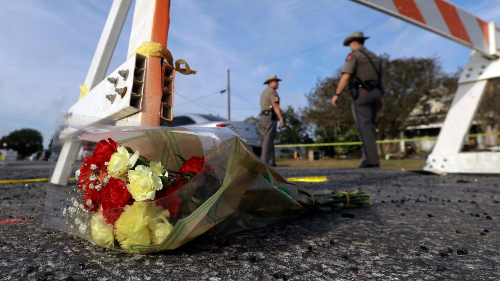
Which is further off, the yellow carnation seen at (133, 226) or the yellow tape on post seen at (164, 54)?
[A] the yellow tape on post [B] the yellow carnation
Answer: A
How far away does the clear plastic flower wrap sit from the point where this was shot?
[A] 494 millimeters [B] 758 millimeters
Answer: A
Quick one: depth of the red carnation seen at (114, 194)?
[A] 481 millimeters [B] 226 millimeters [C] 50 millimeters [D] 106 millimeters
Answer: A
